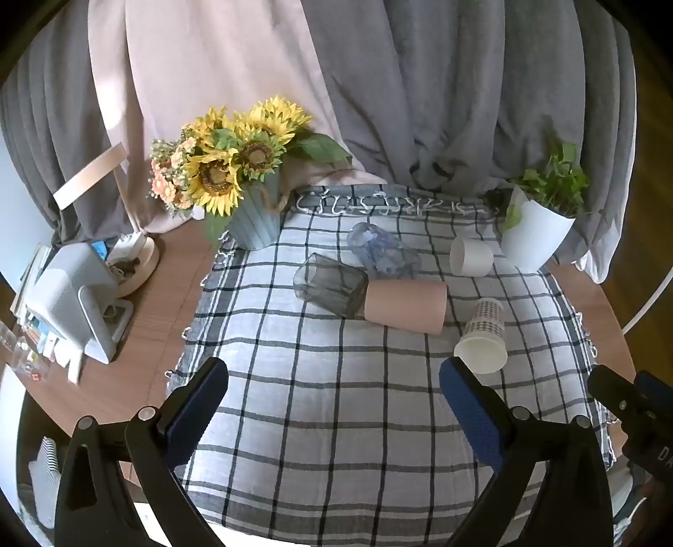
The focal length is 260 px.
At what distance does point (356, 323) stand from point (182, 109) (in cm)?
54.4

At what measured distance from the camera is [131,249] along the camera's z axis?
1.482 feet

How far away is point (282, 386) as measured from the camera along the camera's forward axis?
314 mm

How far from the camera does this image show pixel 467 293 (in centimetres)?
39.5

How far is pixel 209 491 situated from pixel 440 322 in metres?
0.37

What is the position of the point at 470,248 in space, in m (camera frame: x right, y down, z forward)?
(0.223, -0.060, 0.377)

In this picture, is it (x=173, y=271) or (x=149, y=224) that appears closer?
(x=173, y=271)

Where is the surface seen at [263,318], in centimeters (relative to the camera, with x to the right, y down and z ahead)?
(-10.7, 5.0, 38.3)

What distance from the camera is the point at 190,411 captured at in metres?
0.07

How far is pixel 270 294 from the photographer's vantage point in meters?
0.41

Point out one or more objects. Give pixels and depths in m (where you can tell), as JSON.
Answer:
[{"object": "tan paper cup", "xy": [406, 304], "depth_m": 0.321}, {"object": "plaid cloth", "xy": [336, 420], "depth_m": 0.282}, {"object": "small white cup", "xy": [470, 256], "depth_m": 0.377}, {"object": "clear blue glass", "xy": [382, 250]}, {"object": "wooden table", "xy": [168, 286], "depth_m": 0.447}, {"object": "plaid paper cup", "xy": [483, 336], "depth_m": 0.270}]

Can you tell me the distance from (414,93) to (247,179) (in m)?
0.33

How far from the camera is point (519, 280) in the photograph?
40.6cm

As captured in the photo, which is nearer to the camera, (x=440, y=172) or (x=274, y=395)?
(x=274, y=395)

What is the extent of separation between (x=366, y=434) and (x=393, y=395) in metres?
0.06

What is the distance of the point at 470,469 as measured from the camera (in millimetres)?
220

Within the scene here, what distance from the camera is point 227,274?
1.479 ft

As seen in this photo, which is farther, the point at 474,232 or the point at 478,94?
the point at 474,232
